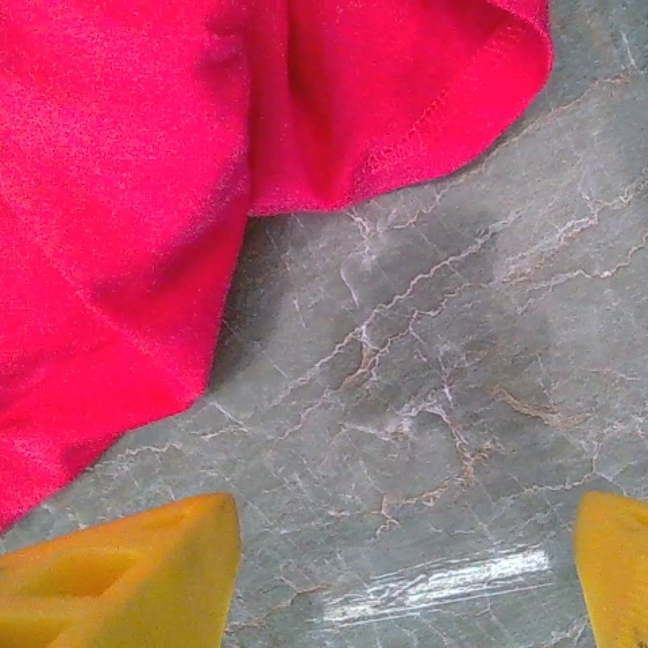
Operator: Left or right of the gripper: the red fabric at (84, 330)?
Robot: Left
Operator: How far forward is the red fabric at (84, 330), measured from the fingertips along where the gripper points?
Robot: Roughly 7.2 centimeters
